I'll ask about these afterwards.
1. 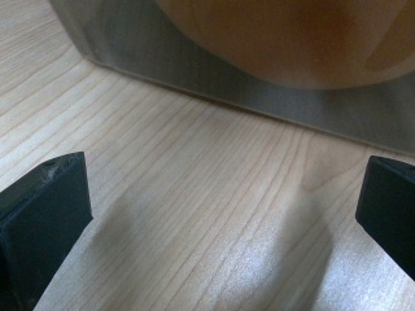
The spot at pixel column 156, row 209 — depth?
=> approximately 0.107 meters
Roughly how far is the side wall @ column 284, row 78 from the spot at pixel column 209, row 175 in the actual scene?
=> approximately 0.048 meters
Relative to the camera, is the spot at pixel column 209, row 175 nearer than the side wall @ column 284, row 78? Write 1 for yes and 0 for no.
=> 0
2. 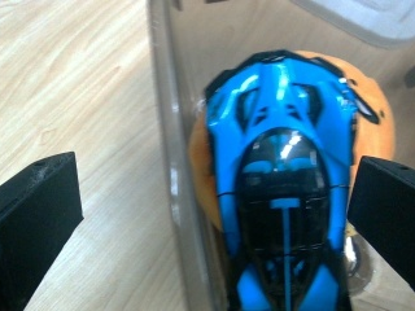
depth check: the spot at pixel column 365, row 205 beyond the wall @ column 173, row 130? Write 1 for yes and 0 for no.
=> 0
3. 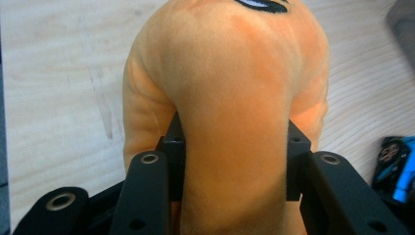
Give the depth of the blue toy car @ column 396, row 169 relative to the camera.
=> approximately 0.161 meters
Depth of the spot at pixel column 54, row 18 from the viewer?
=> approximately 0.243 meters
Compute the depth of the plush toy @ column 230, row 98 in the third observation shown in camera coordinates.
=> approximately 0.072 meters
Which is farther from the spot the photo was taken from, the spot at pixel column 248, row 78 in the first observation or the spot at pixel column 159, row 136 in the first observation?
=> the spot at pixel column 159, row 136 in the first observation
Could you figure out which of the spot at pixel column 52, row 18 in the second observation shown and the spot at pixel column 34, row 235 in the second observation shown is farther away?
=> the spot at pixel column 52, row 18 in the second observation shown
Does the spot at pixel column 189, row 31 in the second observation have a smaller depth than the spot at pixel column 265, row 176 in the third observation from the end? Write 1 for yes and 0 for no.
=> 0
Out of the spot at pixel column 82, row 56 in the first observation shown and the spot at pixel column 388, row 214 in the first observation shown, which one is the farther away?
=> the spot at pixel column 82, row 56 in the first observation shown
